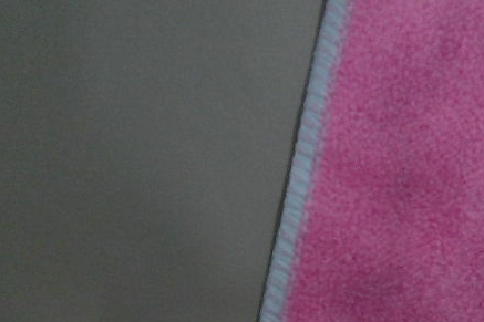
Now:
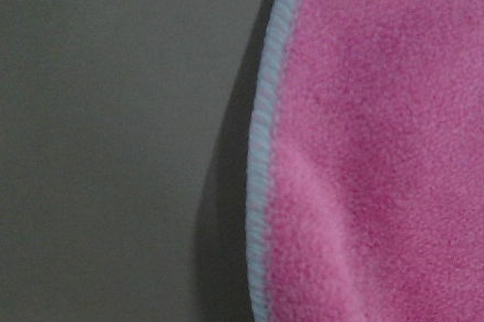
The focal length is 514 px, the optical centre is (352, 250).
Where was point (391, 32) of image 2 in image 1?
[452, 35]
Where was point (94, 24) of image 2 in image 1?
[144, 53]
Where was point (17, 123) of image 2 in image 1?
[71, 164]
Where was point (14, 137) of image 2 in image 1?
[70, 180]
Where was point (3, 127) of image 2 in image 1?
[58, 170]
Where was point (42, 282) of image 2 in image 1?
out of view
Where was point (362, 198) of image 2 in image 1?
[434, 214]
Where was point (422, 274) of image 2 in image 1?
out of view
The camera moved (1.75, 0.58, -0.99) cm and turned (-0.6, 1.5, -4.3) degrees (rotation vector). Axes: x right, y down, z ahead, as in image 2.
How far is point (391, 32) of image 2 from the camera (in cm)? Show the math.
Match in image 1: (452, 35)
Lens distortion: small
Without the rotation = (452, 35) rotated by (0.6, -1.5, 4.3) degrees = (455, 37)
Shift in x = 455 - 391 = 64 px
Pixels from centre = 455 - 352 = 103 px
Depth = (focal length · move right - pixels from centre · move ahead) / shift = (514 · 1.75 - 103 · (-0.99)) / 64 = (899.5 - (-101.97)) / 64 = 1001.47 / 64 = 15.6 cm
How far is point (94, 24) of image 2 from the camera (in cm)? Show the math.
Match in image 1: (144, 53)
Lens distortion: small
Without the rotation = (144, 53) rotated by (0.6, -1.5, 4.3) degrees = (143, 29)
Shift in x = 143 - 94 = 49 px
Pixels from centre = 143 - 352 = -209 px
Depth = (focal length · move right - pixels from centre · move ahead) / shift = (514 · 1.75 - (-209) · (-0.99)) / 49 = (899.5 - 206.91) / 49 = 692.59 / 49 = 14.1 cm
